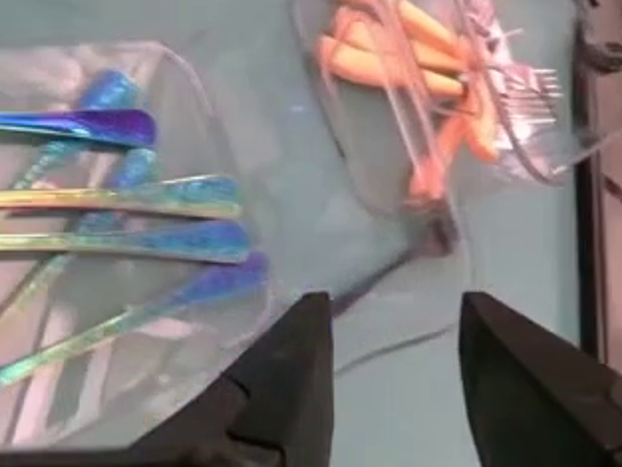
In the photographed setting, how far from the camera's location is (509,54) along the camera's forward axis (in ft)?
1.706

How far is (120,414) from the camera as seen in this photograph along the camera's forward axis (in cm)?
25.2

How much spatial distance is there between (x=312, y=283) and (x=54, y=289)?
0.130 meters

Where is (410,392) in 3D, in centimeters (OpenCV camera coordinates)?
(5.6, 8.9, 35.9)

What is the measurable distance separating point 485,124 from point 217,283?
0.218 meters

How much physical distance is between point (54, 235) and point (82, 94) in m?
0.064

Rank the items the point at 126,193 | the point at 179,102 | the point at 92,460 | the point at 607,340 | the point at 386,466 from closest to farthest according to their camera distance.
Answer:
the point at 92,460 < the point at 126,193 < the point at 179,102 < the point at 386,466 < the point at 607,340

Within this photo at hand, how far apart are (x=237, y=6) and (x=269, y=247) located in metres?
0.131

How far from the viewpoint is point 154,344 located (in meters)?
0.267

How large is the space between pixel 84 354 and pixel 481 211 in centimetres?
29.3

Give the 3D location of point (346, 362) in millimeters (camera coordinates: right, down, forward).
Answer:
(19, 67, 333)

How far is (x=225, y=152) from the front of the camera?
0.315 m

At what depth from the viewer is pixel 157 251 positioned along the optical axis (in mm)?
276

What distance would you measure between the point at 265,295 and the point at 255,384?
0.236m

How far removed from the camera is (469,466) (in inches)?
14.86

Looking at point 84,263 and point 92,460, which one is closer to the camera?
point 92,460

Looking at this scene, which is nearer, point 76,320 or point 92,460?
point 92,460

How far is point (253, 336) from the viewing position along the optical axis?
0.300 metres

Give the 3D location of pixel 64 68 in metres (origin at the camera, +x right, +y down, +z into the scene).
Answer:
(-0.102, -0.069, 0.270)

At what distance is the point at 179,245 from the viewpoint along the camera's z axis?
0.284 m

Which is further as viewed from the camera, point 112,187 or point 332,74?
point 332,74

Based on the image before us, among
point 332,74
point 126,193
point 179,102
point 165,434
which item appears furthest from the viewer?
point 332,74

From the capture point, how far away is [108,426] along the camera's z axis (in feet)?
0.815
